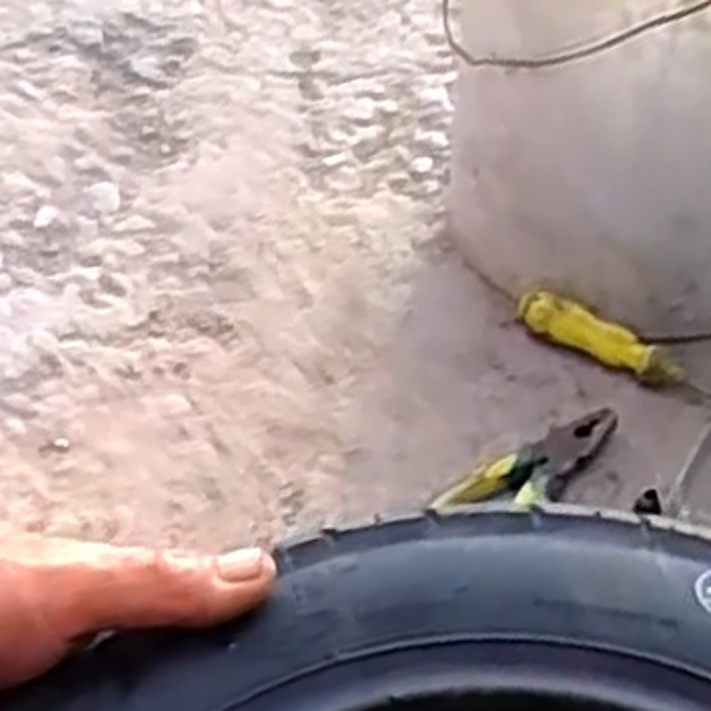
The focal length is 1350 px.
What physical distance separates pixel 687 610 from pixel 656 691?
2.4cm

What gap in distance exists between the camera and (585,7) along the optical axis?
32.26 inches

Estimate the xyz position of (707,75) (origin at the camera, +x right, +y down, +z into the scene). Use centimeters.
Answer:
(21.7, -17.3, 83.8)

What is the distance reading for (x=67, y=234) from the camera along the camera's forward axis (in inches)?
40.89

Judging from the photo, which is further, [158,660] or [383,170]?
[383,170]

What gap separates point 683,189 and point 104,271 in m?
0.417

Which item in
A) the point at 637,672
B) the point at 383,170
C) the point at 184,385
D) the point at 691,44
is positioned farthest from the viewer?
the point at 383,170

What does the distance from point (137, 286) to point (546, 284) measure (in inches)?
11.74

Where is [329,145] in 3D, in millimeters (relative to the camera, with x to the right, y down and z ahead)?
(-22, -179, 1141)

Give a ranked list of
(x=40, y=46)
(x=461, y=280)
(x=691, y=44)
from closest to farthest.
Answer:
(x=691, y=44) < (x=461, y=280) < (x=40, y=46)

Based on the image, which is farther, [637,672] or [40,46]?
[40,46]

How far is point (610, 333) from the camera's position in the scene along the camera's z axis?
3.074 feet

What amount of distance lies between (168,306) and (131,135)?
0.247m

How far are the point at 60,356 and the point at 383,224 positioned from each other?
0.928ft

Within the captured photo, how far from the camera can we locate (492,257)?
3.243ft

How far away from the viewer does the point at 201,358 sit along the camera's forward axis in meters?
0.930

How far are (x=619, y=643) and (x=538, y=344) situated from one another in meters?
0.584

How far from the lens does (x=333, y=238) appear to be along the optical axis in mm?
1045

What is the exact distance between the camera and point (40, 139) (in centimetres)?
113.9

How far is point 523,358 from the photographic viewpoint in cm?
95.3

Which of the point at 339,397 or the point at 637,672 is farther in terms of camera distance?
the point at 339,397

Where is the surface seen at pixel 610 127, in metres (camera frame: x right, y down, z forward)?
(0.164, -0.147, 0.873)

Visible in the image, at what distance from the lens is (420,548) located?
0.413 meters
